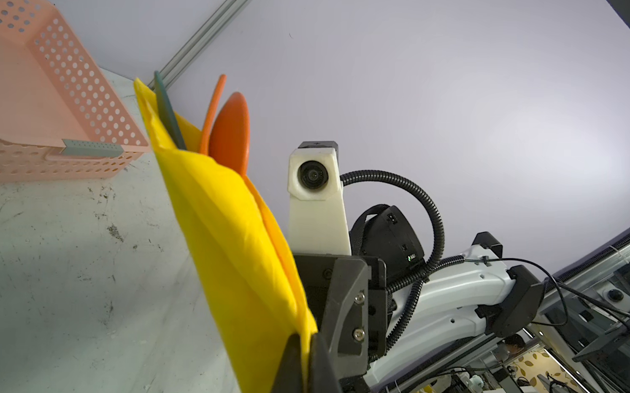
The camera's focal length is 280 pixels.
From the viewpoint of this shot, is pixel (317, 233) under 12 in away?
yes
If I'm looking through this camera, how far away is pixel (559, 176)?
approx. 26.3 in
Which is nearer to us in this shot, pixel (24, 45) or pixel (460, 234)?
pixel (24, 45)
What depth would a depth sensor at the camera report for pixel (167, 173)?
approx. 3.3 in
Depth estimate for pixel (445, 181), please.
approx. 28.0 in
Taking depth into account, what's the distance between pixel (559, 176) and pixel (167, 173)?
approx. 33.1 in
How far is pixel (524, 282) from where the picture was taken?
approx. 14.6 in
